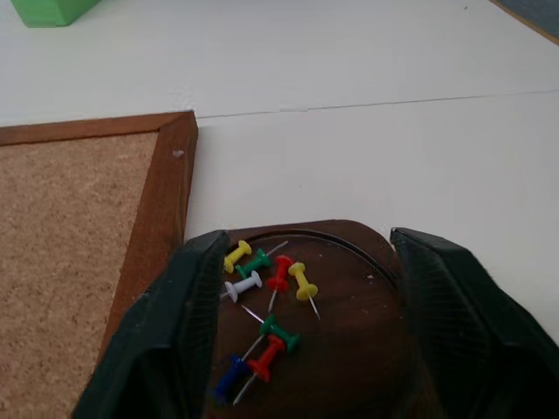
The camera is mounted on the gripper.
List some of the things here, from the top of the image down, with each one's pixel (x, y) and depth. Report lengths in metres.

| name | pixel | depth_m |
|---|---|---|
| wood framed cork board | [92, 212] | 0.159 |
| yellow push pin | [243, 249] | 0.141 |
| green push pin | [261, 259] | 0.138 |
| red push pin | [279, 282] | 0.130 |
| white push pin | [233, 290] | 0.129 |
| yellow push pin | [307, 291] | 0.127 |
| green push pin | [269, 326] | 0.120 |
| dark wooden tray | [359, 360] | 0.112 |
| red push pin | [259, 367] | 0.110 |
| blue push pin | [238, 368] | 0.111 |

